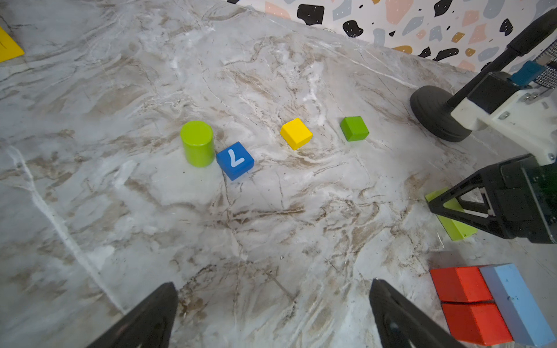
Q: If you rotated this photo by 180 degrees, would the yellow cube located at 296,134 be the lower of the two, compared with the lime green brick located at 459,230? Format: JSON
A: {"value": "yes"}
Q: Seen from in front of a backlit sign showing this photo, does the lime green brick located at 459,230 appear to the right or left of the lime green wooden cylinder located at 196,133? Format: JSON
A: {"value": "right"}
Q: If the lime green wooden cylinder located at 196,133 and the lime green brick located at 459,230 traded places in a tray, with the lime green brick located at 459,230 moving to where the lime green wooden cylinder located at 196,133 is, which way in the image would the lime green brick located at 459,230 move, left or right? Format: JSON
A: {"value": "left"}
